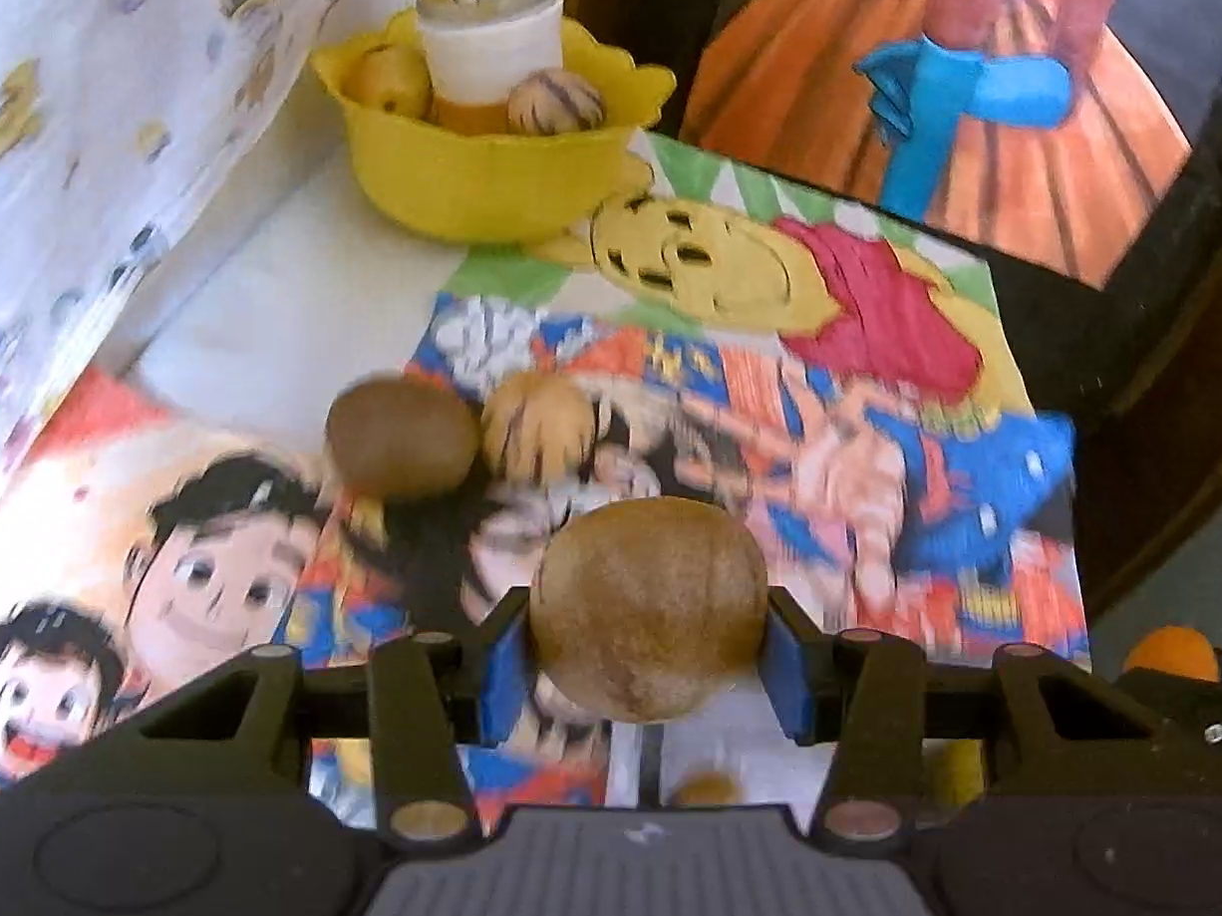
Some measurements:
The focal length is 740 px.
**In the image, going from the striped tan fruit at x=553, y=101 to the round brown fruit at x=648, y=596, is the direction up or down?
1: down 2: up**
1: down

**Does the round brown fruit at x=648, y=596 have a width smaller than 2.5cm?
1: Yes 2: No**
2: No

**To bring the yellow fruit at x=388, y=79 over to the round brown fruit at x=648, y=596, does the robot need to move it down or up in the image?
1: up 2: down**
2: down

**Where the yellow bowl at x=438, y=182 is the reference, is the round brown fruit at x=648, y=596 right or left of it in the photo?
1: right 2: left**
1: right

**I'm trying to figure out the layout here. Is the yellow fruit at x=388, y=79 on the left or the right of the round brown fruit at x=648, y=596 in the photo?
1: right 2: left**
2: left

**Seen from the camera, does the yellow bowl at x=438, y=182 have to move closer or farther to get over to the round brown fruit at x=648, y=596?
1: closer 2: farther**
1: closer

**To be placed on the round brown fruit at x=648, y=596, does the yellow bowl at x=438, y=182 have to go down or up in the frame?
1: up 2: down**
2: down

